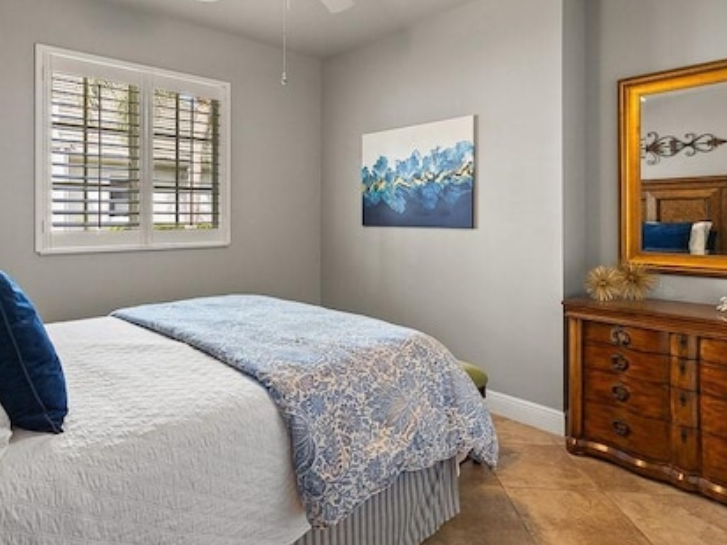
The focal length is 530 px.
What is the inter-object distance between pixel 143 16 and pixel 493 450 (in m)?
3.26

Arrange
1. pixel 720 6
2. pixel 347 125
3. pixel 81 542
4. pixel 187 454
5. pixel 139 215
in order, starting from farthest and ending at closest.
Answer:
pixel 347 125
pixel 139 215
pixel 720 6
pixel 187 454
pixel 81 542

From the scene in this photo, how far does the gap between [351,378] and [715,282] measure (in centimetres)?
219

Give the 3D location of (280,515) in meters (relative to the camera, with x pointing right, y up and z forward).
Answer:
(-0.24, -0.69, 1.53)

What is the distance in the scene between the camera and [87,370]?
165 cm

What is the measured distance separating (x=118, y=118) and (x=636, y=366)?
3263 millimetres

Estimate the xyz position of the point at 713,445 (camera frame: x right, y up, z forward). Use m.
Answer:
(1.51, -0.74, 2.53)

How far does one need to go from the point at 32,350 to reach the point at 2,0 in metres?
2.54

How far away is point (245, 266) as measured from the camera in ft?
13.1

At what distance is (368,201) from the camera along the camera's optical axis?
409 cm

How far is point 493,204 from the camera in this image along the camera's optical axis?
3389 millimetres

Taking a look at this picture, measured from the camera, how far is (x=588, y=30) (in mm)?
3193

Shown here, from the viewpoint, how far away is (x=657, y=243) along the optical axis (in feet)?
9.99

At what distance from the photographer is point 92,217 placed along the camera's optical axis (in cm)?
313

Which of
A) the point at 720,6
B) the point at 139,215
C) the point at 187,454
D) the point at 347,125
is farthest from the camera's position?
the point at 347,125

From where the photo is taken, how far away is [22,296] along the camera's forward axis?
1269 mm

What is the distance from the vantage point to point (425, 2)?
131 inches

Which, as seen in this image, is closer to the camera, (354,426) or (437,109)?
(354,426)

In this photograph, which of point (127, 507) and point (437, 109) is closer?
point (127, 507)

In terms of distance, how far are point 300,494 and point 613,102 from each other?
9.15 ft

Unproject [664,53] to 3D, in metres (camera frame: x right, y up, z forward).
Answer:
(1.61, 1.19, 2.94)

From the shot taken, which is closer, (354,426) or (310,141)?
(354,426)

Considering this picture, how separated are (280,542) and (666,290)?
2513mm
